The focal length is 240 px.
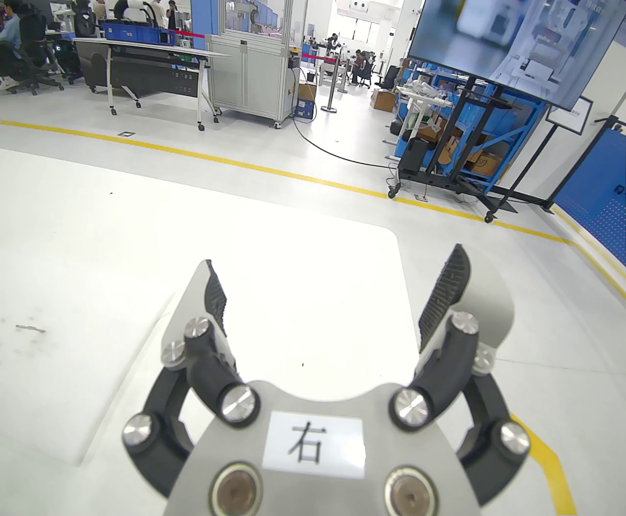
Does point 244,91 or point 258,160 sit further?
point 244,91

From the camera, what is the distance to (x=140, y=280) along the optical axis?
1.028 ft

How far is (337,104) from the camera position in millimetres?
4753

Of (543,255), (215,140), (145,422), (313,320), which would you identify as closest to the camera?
(145,422)

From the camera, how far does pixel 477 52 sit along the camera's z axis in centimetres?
149.1

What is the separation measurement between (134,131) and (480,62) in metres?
3.087

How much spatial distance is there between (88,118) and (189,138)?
1.185 m

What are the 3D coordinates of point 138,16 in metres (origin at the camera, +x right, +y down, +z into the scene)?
(-2.141, -2.858, 2.585)

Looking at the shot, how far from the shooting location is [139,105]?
9.066ft

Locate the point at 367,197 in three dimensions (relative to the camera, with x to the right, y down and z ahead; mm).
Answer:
(503, -438, 2077)

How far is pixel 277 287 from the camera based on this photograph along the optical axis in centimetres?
34.4

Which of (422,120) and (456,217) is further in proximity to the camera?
(422,120)

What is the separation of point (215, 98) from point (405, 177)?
2.455 m

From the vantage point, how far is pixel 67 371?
22.2 cm

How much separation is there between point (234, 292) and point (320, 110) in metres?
4.557

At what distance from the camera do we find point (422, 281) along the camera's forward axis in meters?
1.427

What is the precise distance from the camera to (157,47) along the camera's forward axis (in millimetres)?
2050

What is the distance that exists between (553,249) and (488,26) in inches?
72.63

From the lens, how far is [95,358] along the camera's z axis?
0.778 ft

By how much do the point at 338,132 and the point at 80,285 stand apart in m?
3.602

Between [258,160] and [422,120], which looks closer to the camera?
[258,160]

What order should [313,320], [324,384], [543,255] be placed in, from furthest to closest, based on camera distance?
1. [543,255]
2. [313,320]
3. [324,384]

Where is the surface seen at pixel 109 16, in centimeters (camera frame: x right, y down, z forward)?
(-262.3, -299.9, 264.4)
